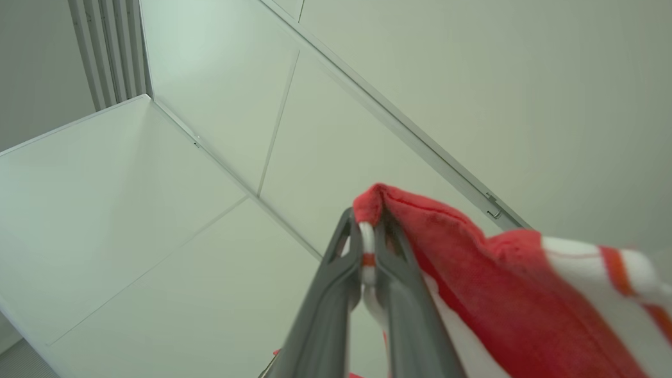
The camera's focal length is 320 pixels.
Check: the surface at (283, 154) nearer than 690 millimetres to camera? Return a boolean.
False

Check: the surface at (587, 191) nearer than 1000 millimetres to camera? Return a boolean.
True

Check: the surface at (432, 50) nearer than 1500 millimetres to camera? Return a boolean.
True

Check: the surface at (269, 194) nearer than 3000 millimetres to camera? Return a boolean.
True

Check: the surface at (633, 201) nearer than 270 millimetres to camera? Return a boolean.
False

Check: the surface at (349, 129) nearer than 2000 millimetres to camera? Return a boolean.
True

